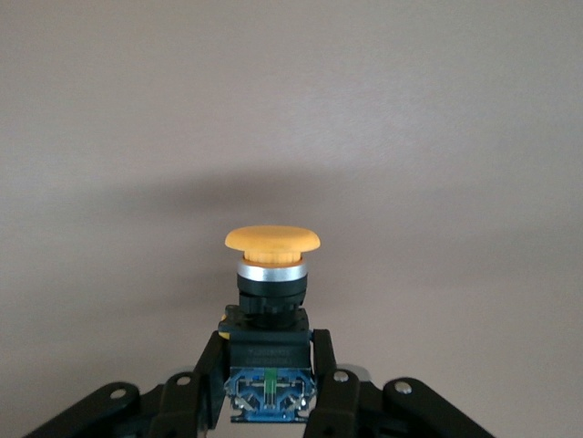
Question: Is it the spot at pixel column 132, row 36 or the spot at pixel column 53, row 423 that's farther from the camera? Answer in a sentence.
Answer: In this photo, of the spot at pixel column 132, row 36 and the spot at pixel column 53, row 423, the more distant one is the spot at pixel column 132, row 36.

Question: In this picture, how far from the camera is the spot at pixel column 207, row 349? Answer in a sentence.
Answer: The depth of the spot at pixel column 207, row 349 is 0.142m.

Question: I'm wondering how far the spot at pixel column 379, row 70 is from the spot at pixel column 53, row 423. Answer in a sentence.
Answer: As the crow flies, the spot at pixel column 53, row 423 to the spot at pixel column 379, row 70 is 0.272m.

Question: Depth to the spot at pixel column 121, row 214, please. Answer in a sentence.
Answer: The spot at pixel column 121, row 214 appears at a camera distance of 0.282m.

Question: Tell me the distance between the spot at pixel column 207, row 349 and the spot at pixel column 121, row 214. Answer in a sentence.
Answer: The direct distance between the spot at pixel column 207, row 349 and the spot at pixel column 121, row 214 works out to 0.183m.

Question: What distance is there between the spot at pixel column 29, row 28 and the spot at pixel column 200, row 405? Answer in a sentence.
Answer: Between the spot at pixel column 29, row 28 and the spot at pixel column 200, row 405, the distance is 0.298m.

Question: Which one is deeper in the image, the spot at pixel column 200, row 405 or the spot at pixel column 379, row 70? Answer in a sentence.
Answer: Of the spot at pixel column 379, row 70 and the spot at pixel column 200, row 405, the one sitting further away is the spot at pixel column 379, row 70.

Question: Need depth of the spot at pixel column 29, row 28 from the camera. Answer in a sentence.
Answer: Along the camera's viewing axis, the spot at pixel column 29, row 28 is 0.257m out.

